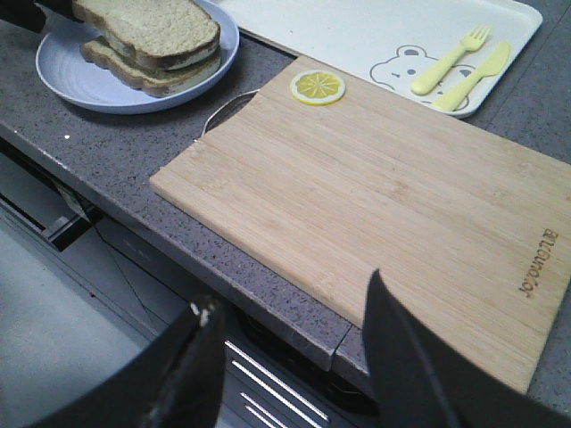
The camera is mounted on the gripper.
Question: What is the lateral distance, with direction, from the gripper tips to the lemon at (314, 86)? Roughly is fine. Answer in a sentence.
Answer: Centering the tool tip on the lemon at (314, 86) calls for a sideways translation of 0.03 m to the right.

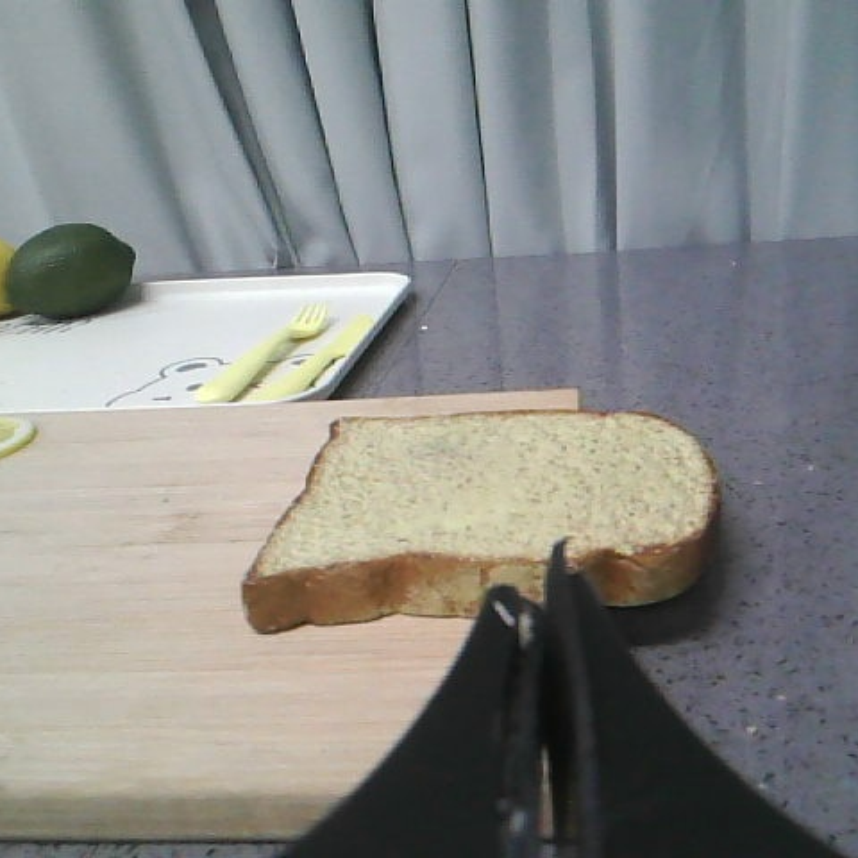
Question: What is the lateral distance, with direction, from the gripper tips to the bread at (419, 510)? Roughly is fine. Answer in a sentence.
Answer: Centering the tool tip on the bread at (419, 510) calls for a sideways translation of 0.04 m to the left.

